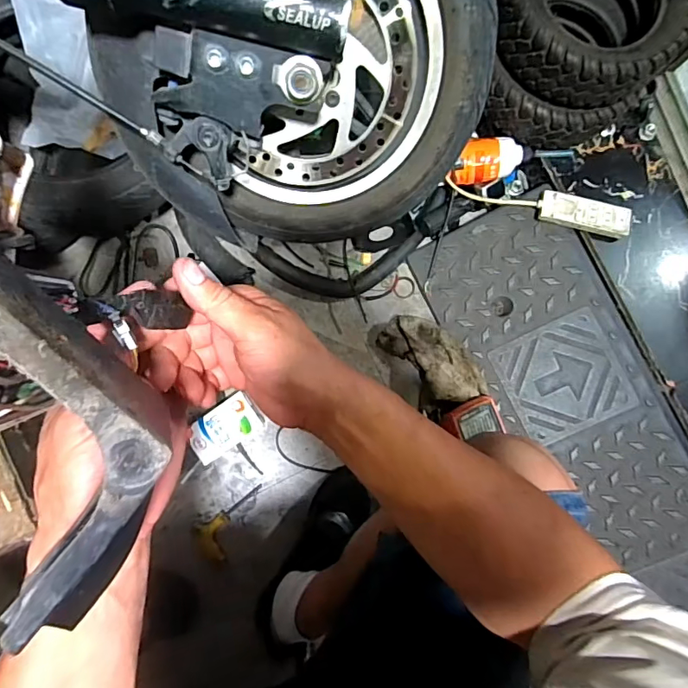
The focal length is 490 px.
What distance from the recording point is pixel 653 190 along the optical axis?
801 millimetres

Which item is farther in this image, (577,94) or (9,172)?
(577,94)

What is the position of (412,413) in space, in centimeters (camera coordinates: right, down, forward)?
(4.8, 4.9, 34.2)

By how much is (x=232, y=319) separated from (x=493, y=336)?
593mm

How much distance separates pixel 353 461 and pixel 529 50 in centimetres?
61.2

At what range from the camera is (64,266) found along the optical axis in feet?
2.585

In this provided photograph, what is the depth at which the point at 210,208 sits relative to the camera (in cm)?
33.8

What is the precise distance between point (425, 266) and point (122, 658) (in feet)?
2.192

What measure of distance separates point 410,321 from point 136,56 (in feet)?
1.864

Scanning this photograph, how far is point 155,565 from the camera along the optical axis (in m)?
0.728

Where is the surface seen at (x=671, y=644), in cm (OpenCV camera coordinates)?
(19.5, 17.9, 29.0)

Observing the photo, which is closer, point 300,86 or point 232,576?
point 300,86

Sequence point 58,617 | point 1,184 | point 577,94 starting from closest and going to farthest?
point 58,617 < point 1,184 < point 577,94

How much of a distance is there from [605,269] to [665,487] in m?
0.357

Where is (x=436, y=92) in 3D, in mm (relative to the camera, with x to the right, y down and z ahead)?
(62, -167, 323)

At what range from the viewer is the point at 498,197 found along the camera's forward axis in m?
0.829

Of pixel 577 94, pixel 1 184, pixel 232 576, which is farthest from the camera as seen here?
pixel 232 576

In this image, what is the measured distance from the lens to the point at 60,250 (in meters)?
0.773

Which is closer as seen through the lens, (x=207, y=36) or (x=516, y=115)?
(x=207, y=36)

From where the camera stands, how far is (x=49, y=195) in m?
0.649

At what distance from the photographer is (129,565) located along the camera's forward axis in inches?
12.26

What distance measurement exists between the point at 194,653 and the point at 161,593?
0.345ft

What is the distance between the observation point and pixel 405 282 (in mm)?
824
